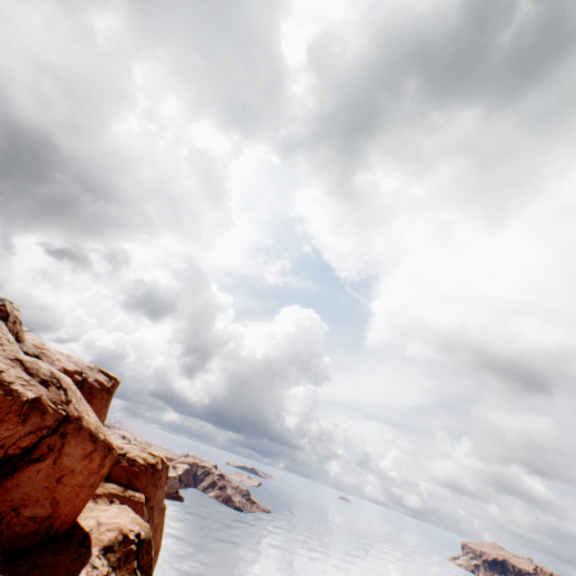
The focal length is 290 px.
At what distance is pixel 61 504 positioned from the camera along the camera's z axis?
24.9m

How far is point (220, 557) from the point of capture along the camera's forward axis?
70.9 metres

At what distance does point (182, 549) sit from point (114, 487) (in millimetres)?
45233

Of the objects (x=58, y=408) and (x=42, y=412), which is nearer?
(x=42, y=412)

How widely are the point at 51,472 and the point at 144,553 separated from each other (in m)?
12.7

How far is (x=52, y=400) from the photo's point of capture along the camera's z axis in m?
25.2

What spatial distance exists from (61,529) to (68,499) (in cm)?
267

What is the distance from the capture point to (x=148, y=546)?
29.1 m

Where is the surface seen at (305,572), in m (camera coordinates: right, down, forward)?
(4.83, 78.45, 79.31)

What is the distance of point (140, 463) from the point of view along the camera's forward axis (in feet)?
148

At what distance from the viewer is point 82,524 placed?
27.3m

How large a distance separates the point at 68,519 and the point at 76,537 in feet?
5.50

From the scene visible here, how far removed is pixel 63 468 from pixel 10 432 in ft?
21.8

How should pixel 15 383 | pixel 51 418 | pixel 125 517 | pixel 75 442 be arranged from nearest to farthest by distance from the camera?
pixel 15 383 → pixel 51 418 → pixel 75 442 → pixel 125 517

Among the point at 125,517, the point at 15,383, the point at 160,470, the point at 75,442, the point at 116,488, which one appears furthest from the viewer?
the point at 160,470

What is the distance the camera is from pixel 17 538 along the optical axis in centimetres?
2250

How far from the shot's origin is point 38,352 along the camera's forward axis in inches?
1192

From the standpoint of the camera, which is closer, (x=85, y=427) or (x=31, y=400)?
(x=31, y=400)

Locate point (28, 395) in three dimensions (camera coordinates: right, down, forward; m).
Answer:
(-20.36, 8.43, 22.58)

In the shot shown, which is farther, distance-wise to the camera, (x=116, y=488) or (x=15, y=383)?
(x=116, y=488)

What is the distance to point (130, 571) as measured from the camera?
25.2 meters

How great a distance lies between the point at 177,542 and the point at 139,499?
4607 cm

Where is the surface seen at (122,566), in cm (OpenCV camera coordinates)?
(-1428, 2409, 2491)
